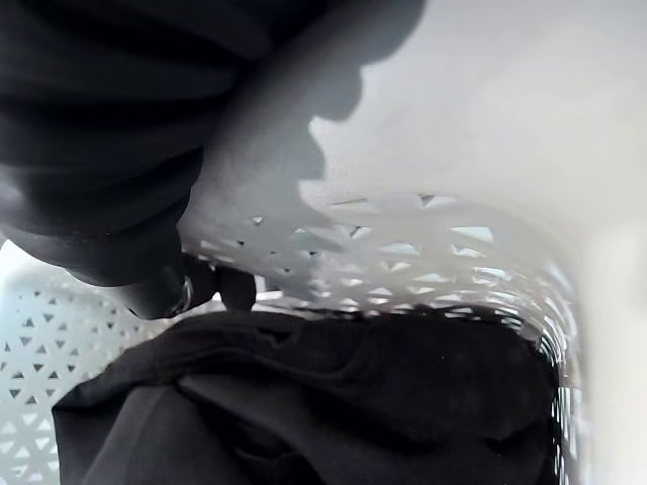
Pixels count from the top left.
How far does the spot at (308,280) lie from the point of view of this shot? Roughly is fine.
12 centimetres

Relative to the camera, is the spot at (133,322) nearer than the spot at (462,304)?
Nope

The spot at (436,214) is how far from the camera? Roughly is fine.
7 centimetres

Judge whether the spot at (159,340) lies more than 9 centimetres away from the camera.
Yep

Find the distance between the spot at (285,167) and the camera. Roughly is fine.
7 centimetres

